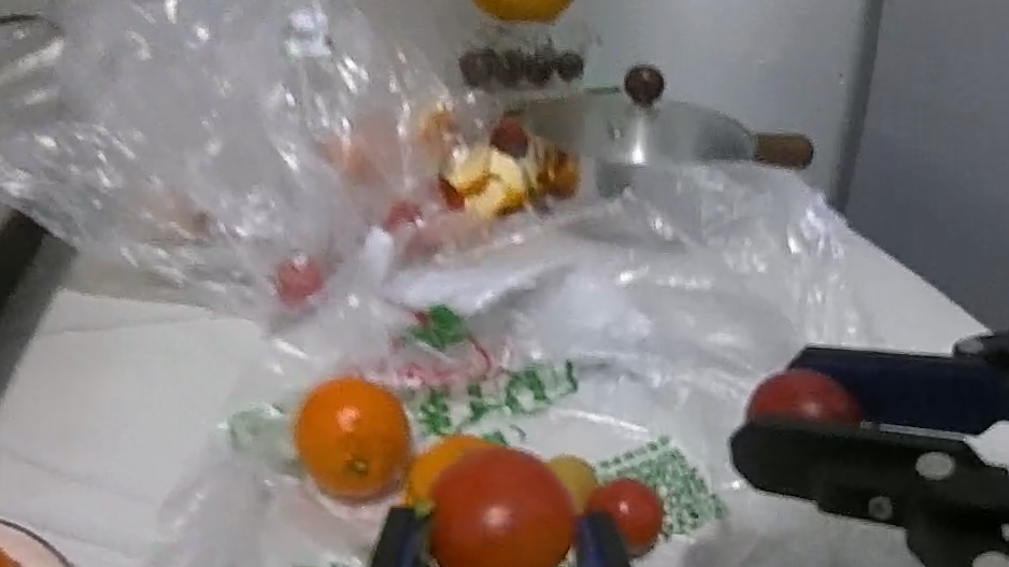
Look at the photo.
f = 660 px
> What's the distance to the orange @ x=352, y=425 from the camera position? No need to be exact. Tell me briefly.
About 23 centimetres.
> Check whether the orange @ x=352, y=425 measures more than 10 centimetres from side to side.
no
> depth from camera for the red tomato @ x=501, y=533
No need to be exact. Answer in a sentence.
The depth is 11 centimetres.
